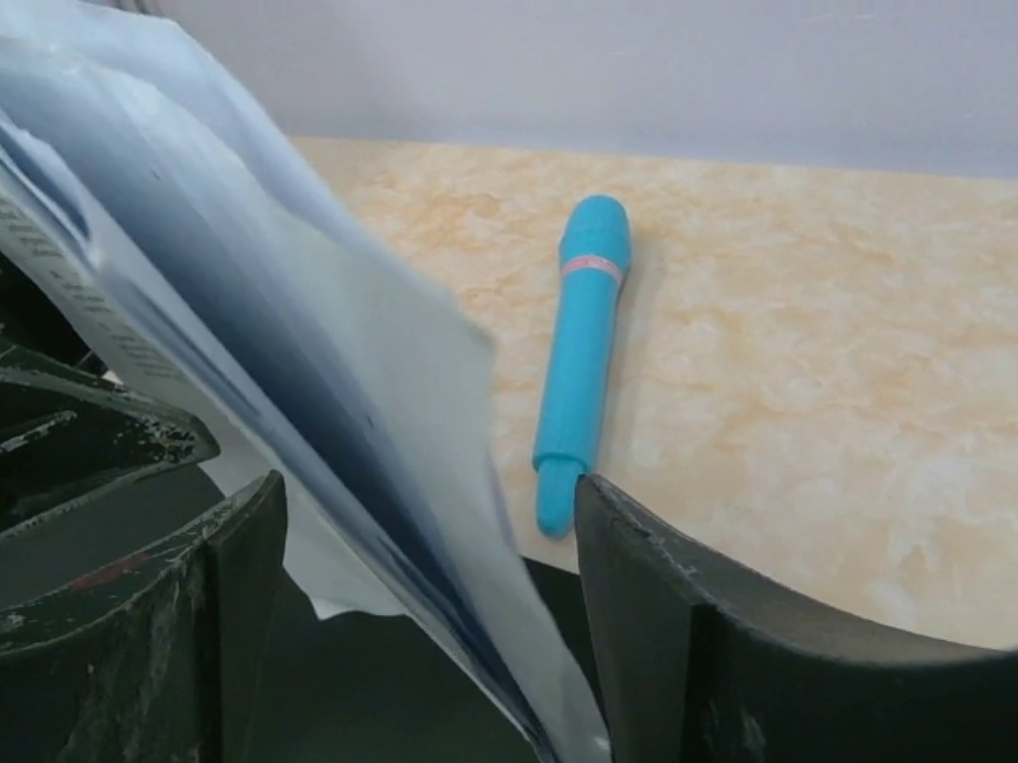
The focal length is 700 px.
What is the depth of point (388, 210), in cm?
61.9
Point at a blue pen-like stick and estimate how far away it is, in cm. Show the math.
Location: (593, 250)
Endpoints: (550, 363), (606, 370)
Size in pixels = sqrt((606 - 550)^2 + (370 - 363)^2) = 56 px
Actual size: about 3.1 cm
Distance = focal length * actual size / size in pixels = 700 * 3.1 / 56 = 38.8 cm
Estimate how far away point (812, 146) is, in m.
0.481
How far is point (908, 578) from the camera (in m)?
0.289
